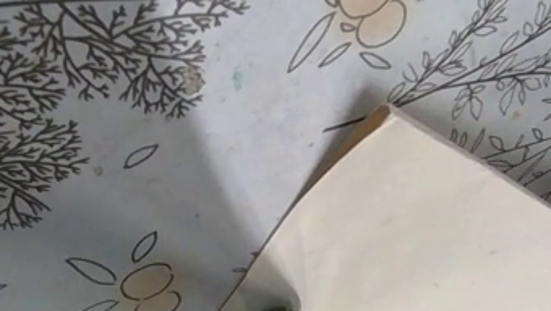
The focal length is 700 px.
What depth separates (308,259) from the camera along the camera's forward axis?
137mm

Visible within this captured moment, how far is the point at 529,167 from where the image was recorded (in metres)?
0.16

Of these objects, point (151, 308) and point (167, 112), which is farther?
point (151, 308)

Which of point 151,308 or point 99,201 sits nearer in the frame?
point 99,201

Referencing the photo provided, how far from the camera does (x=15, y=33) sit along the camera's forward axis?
8.3 cm

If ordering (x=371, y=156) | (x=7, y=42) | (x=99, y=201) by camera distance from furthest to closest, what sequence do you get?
(x=371, y=156), (x=99, y=201), (x=7, y=42)

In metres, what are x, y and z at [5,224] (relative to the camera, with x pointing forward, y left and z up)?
(0.099, 0.038, -0.010)

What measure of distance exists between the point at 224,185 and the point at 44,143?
3.1 cm

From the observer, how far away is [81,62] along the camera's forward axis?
8.9cm

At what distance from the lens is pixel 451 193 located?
0.14 metres

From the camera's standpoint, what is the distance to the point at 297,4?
9.9cm

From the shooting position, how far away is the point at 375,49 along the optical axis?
111 millimetres

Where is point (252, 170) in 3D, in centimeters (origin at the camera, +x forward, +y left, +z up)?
(11.5, 0.4, -0.3)

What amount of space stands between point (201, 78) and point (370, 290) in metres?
0.07

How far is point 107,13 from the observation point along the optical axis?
0.286ft

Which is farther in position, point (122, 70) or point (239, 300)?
point (239, 300)

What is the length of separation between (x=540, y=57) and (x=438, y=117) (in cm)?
2.3

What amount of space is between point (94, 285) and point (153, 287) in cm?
1.1

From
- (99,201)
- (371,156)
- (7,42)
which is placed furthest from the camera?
(371,156)

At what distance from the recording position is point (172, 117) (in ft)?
0.33

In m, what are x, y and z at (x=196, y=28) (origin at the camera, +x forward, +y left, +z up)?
(0.094, 0.010, 0.016)
